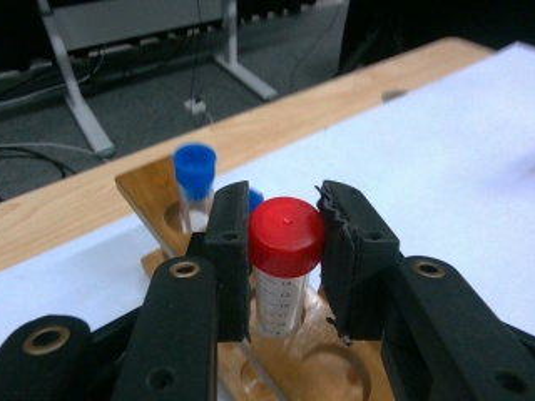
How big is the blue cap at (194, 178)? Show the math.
True span ≈ 2.0 cm
Opposite edges: (194, 144), (194, 199)
Span in the image = 199 - 144 = 55 px
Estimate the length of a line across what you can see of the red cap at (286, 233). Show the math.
True span ≈ 2.1 cm
Opposite edges: (286, 197), (286, 278)
Span in the image = 278 - 197 = 81 px
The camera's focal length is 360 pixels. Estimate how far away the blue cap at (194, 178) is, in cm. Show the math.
Depth = focal length * true span / span in the image = 360 * 2.0 / 55 = 13.1 cm
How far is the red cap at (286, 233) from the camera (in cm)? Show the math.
Depth = focal length * true span / span in the image = 360 * 2.1 / 81 = 9.3 cm
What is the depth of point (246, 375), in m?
0.183
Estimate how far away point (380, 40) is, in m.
1.449
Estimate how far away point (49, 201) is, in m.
0.319
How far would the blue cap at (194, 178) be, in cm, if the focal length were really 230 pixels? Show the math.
Depth = focal length * true span / span in the image = 230 * 2.0 / 55 = 8.4 cm
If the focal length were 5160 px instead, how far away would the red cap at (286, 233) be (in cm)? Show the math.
Depth = focal length * true span / span in the image = 5160 * 2.1 / 81 = 133.8 cm
